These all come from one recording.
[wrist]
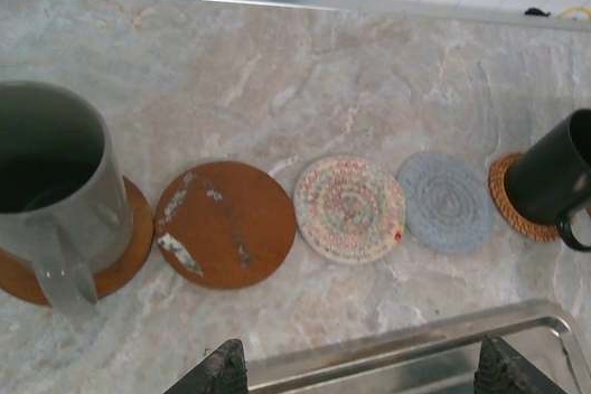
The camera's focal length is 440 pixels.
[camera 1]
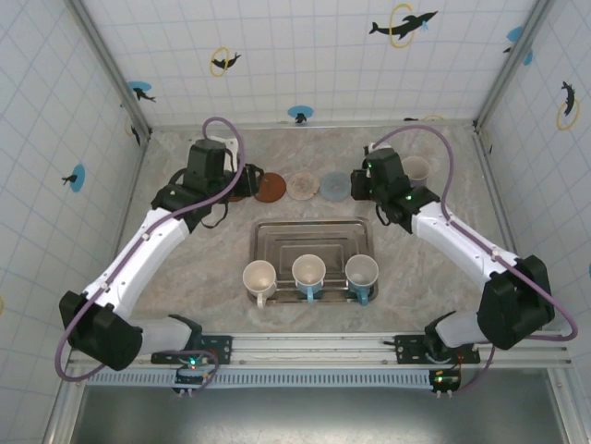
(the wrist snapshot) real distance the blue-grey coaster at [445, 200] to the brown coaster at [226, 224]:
20.9 cm
